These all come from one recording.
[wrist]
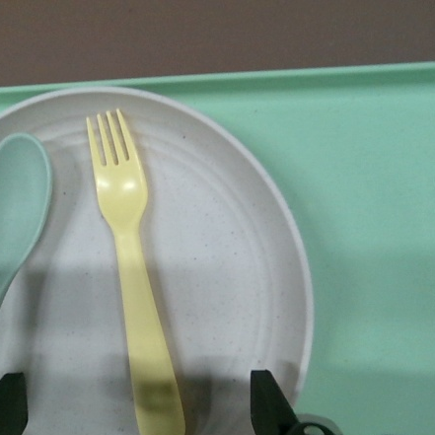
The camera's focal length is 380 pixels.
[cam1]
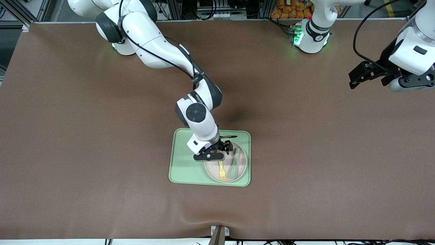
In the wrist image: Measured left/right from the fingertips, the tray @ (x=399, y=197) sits 4.8 in to the right.
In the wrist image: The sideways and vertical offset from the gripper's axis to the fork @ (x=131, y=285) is 0.2 in to the left and 1.4 in up.
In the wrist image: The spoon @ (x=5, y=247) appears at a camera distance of 7.0 in.
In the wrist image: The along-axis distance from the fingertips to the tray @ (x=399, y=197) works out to 0.9 in.
